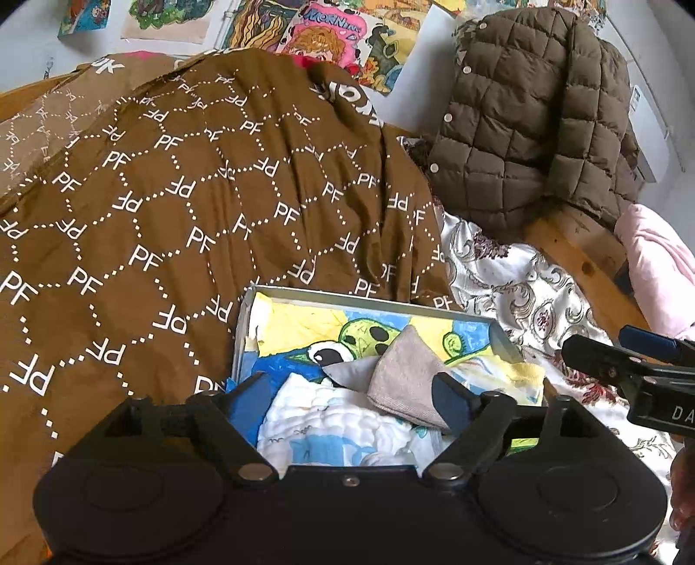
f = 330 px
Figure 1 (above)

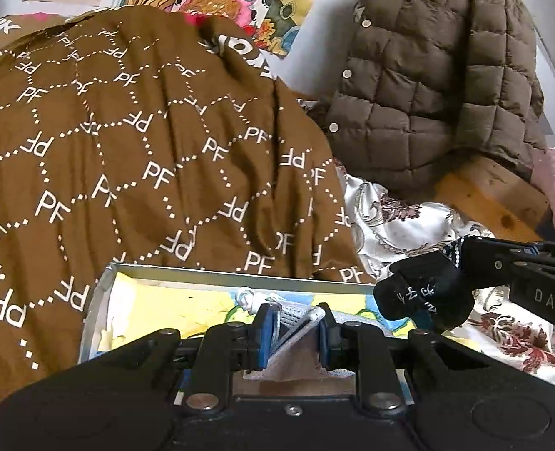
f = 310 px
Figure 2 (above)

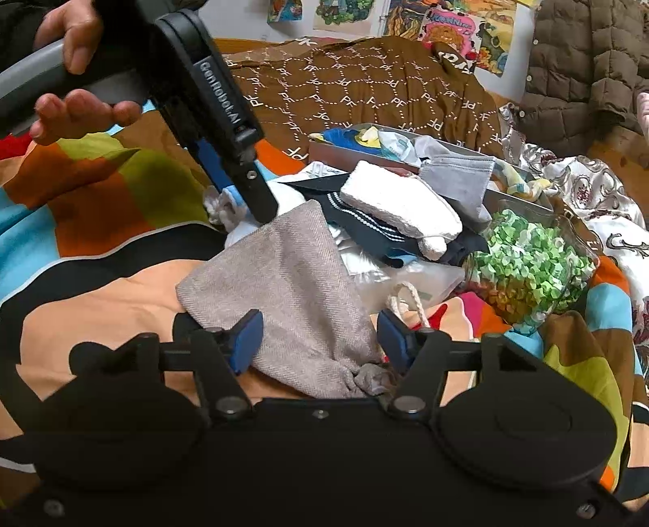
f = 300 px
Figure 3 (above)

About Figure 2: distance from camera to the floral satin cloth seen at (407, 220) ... 525 mm
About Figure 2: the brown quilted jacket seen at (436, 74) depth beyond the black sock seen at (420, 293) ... 351 mm
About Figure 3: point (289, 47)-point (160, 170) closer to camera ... Point (160, 170)
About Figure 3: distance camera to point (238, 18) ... 1138 mm
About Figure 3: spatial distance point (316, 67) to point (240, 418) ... 773 mm
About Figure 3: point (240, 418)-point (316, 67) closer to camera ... Point (240, 418)
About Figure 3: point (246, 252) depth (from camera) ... 168 mm
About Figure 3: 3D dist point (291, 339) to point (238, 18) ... 1617 mm
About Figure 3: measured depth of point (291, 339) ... 143 mm
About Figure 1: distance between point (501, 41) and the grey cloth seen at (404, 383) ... 769 mm
